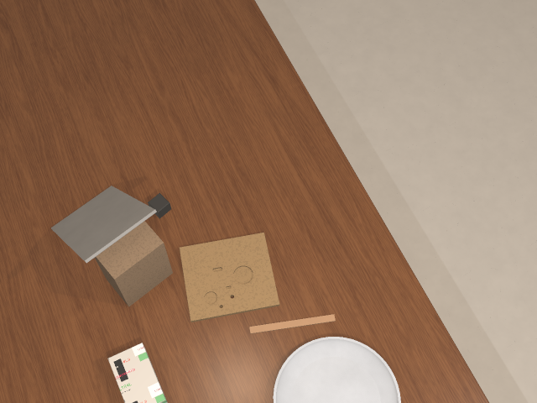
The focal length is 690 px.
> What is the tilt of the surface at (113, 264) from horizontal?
0 degrees
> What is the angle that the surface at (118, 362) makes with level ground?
0 degrees
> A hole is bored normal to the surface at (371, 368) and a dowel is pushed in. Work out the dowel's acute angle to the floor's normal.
23 degrees
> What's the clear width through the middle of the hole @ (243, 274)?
3.4 cm
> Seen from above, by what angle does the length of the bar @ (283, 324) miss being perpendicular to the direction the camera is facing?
9 degrees
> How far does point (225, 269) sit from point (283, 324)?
13.6 cm
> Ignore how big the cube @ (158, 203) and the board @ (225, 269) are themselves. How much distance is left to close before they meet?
6.9 cm
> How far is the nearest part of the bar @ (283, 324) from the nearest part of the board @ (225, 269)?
2.7 cm
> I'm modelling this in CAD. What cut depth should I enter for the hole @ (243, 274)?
0.4 cm
